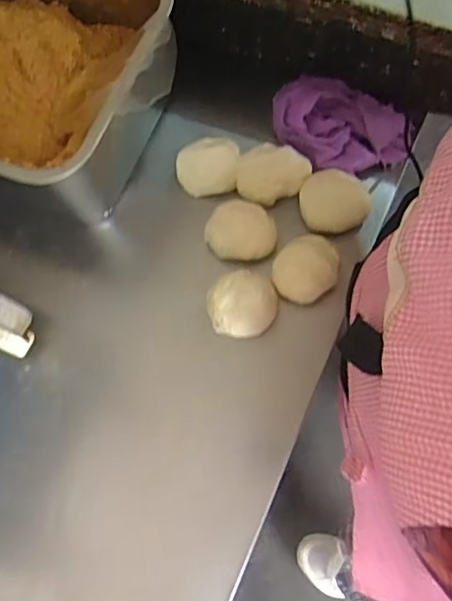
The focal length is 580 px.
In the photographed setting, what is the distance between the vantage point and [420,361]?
1.004ft

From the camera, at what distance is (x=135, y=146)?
2.326ft

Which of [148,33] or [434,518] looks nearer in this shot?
[434,518]

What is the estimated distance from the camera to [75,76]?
0.611 metres

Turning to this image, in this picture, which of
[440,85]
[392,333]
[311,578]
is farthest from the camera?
[311,578]

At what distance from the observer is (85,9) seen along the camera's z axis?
0.656 metres

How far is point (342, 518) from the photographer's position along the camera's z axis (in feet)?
4.296

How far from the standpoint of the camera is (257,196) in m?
0.639

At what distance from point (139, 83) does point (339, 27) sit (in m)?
0.236

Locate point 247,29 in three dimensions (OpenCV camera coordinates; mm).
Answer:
(25, -316, 653)

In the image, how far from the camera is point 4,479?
59.3 centimetres

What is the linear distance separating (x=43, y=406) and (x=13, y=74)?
34.7 cm

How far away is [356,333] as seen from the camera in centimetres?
42.7

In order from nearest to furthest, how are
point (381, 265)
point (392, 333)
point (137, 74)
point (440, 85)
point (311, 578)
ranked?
point (392, 333) → point (381, 265) → point (137, 74) → point (440, 85) → point (311, 578)

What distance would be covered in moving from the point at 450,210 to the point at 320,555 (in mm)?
1073

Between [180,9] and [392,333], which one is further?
[180,9]

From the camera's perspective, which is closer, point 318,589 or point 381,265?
point 381,265

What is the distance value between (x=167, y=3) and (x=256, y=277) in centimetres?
28.5

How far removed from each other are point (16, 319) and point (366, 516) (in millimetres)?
472

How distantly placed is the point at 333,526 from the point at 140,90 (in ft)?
3.611

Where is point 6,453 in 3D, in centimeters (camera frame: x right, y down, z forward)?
(-21.4, 14.9, 59.5)

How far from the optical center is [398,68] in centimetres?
61.1

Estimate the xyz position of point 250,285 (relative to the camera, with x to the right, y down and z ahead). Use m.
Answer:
(0.025, -0.016, 0.577)
